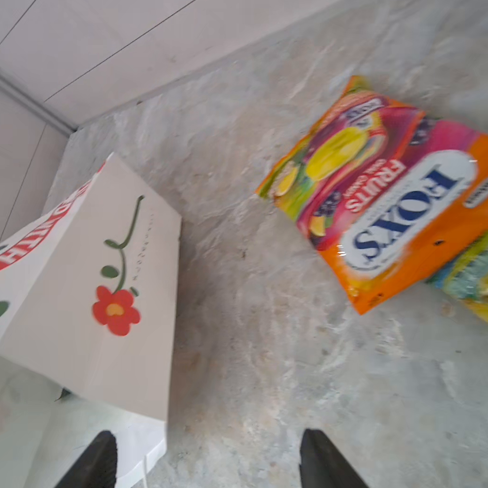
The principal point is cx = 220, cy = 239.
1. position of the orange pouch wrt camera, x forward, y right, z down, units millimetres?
[229, 133, -55]
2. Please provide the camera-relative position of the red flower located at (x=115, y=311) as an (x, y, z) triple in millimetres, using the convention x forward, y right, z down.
[236, -69, 31]
